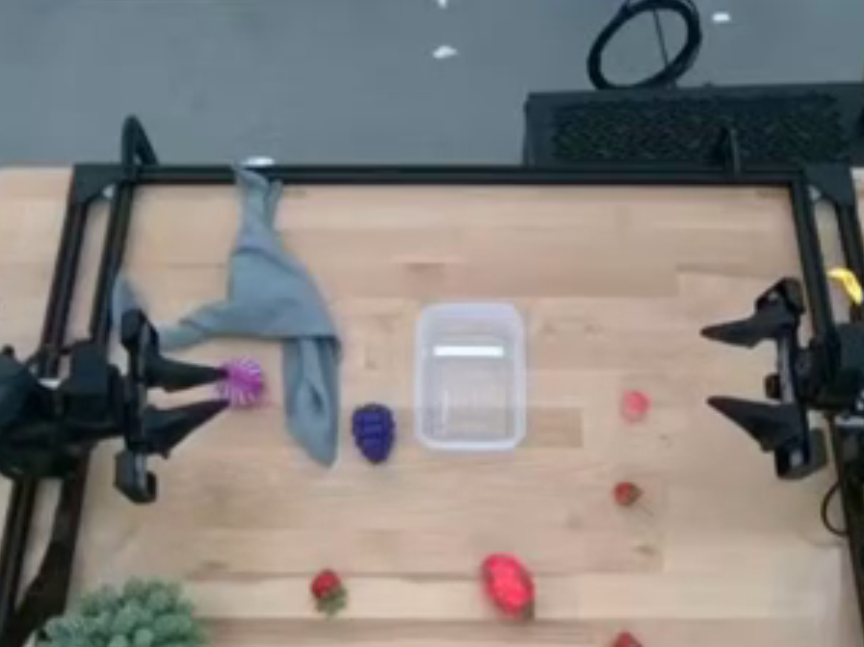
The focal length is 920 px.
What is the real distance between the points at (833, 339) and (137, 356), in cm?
63.3
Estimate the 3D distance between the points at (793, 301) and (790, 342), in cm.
3.8
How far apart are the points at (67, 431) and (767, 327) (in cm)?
64.5
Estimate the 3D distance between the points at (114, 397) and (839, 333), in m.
0.642
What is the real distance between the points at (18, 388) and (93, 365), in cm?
6.5
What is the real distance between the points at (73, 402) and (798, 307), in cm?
65.2
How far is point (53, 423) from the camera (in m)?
0.831
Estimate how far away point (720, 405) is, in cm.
81.8
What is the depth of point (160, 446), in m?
0.837
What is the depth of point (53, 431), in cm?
83.3
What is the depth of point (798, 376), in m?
0.835
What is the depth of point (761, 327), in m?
0.849
